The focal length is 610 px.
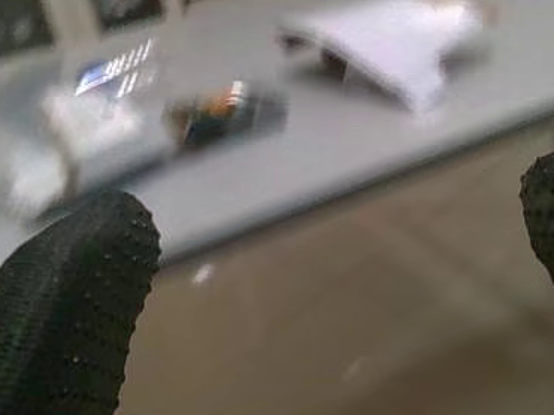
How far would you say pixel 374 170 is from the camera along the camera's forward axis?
0.39 metres

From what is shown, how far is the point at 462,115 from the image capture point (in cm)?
44.0

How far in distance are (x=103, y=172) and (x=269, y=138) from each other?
0.418 ft

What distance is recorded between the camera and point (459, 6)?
0.54 meters

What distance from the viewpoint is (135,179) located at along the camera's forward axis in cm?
44.2

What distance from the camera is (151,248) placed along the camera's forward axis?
10.0 cm

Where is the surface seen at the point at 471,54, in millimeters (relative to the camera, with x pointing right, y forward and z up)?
(182, 556, 143)

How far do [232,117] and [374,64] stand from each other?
125mm

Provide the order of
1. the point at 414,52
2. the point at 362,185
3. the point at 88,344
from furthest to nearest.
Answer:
the point at 414,52
the point at 362,185
the point at 88,344

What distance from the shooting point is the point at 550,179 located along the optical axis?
0.09 m

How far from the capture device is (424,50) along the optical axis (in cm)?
49.7

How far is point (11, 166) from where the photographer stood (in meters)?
0.39

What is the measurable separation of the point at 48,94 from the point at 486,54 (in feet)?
1.24

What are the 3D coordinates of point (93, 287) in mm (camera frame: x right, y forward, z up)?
(-23, 79, -10)

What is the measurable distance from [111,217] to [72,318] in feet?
0.06

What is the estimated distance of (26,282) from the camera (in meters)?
0.07

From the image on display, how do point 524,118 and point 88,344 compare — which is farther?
point 524,118

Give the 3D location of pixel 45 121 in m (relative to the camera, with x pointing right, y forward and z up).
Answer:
(-0.153, 0.405, 0.057)

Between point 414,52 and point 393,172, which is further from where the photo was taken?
point 414,52

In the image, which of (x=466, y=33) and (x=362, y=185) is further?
(x=466, y=33)

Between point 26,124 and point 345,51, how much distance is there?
0.848 ft

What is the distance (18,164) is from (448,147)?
277 mm

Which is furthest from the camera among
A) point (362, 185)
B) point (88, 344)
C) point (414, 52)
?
point (414, 52)
